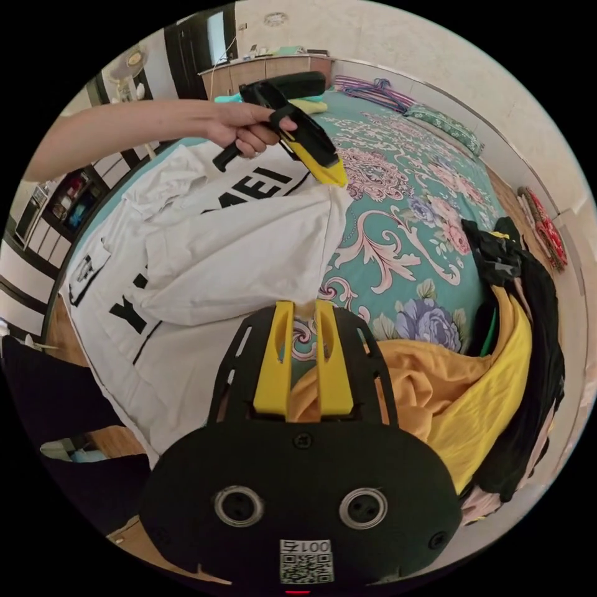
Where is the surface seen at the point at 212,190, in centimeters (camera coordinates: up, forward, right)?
(19.6, 24.2, -15.1)

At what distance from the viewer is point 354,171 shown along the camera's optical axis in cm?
26.6

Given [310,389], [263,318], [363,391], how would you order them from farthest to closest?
[310,389] → [263,318] → [363,391]

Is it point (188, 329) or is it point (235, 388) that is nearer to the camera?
point (235, 388)

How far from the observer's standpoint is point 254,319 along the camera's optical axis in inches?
3.79

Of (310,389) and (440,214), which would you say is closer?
(310,389)

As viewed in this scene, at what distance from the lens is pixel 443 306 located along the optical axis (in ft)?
0.637

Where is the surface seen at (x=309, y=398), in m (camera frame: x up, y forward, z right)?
(-0.079, 0.133, 0.008)

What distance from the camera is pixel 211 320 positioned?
6.77 inches

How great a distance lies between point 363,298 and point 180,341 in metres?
0.216

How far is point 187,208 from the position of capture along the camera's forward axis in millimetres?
230

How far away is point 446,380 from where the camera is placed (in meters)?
0.142

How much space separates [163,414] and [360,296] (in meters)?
0.269

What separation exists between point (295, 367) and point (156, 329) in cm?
17.3

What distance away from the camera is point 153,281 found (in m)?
0.176

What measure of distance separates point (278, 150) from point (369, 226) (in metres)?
0.248

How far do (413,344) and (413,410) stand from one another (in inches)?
3.01

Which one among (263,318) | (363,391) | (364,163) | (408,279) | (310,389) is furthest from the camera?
(364,163)

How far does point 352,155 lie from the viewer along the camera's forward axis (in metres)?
0.293

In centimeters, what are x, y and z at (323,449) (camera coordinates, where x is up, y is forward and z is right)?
(-4.4, 4.2, 0.7)

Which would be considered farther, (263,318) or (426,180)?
(426,180)

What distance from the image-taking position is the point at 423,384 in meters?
0.141

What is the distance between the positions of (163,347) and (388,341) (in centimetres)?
25.0
